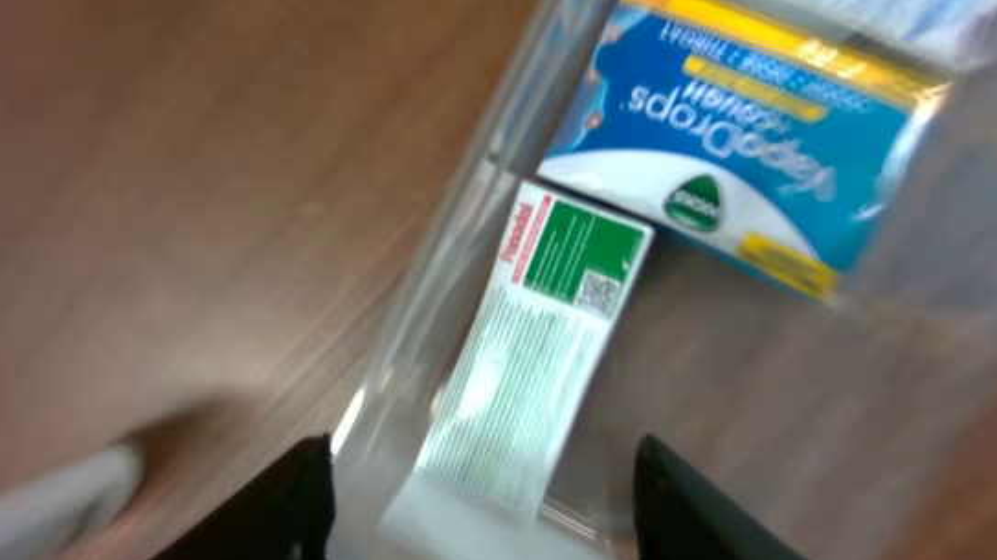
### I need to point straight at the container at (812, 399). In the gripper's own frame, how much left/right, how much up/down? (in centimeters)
right 12.9 cm / down 8.3 cm

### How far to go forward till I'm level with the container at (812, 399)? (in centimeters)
about 11.6 cm

